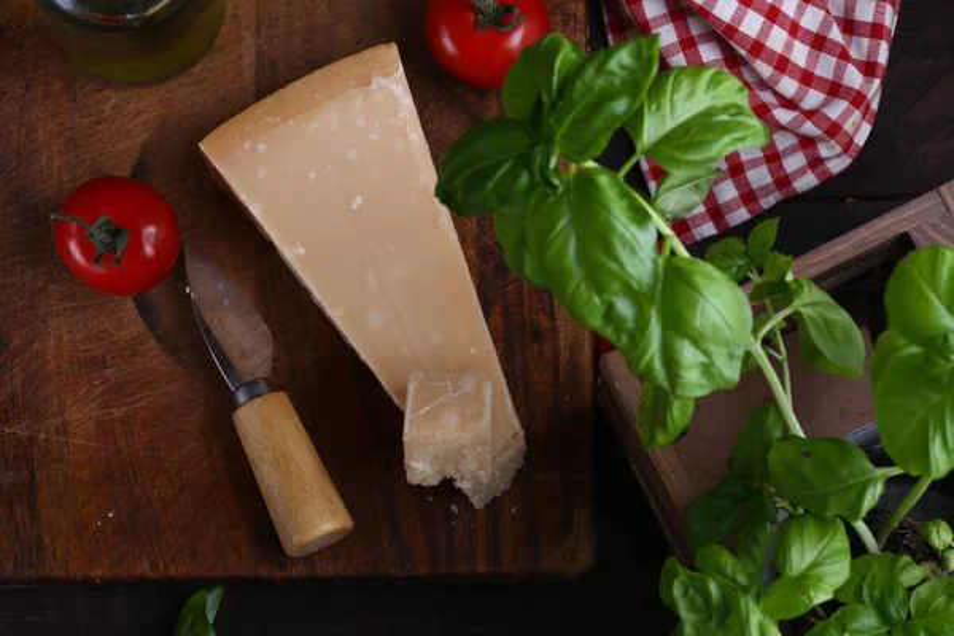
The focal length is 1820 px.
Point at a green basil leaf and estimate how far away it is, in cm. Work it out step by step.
Position in the image: (597, 252)
Opposite edges: (571, 177), (630, 345)
Apparent span = √((630 - 571)² + (345 - 177)²) = 178 px
Physical span ≈ 5.4 cm
Depth = focal length × physical span / apparent span = 1820 × 5.4 / 178 = 55.2 cm
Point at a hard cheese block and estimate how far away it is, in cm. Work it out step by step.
Position in the image: (366, 226)
Opposite edges: (286, 86), (509, 480)
Apparent span = √((509 - 286)² + (480 - 86)²) = 453 px
Physical span ≈ 18.9 cm
Depth = focal length × physical span / apparent span = 1820 × 18.9 / 453 = 75.9 cm
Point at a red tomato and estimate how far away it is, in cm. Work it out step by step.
Position in the image: (116, 236)
Opposite edges: (62, 207), (172, 264)
Apparent span = √((172 - 62)² + (264 - 207)²) = 124 px
Physical span ≈ 5.1 cm
Depth = focal length × physical span / apparent span = 1820 × 5.1 / 124 = 74.9 cm
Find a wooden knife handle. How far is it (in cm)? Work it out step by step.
Position in the image: (291, 476)
Opposite edges: (256, 398), (323, 547)
Apparent span = √((323 - 256)² + (547 - 398)²) = 163 px
Physical span ≈ 6.7 cm
Depth = focal length × physical span / apparent span = 1820 × 6.7 / 163 = 74.8 cm
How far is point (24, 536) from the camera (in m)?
0.765
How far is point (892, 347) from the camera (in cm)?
55.9
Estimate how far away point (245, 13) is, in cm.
79.2
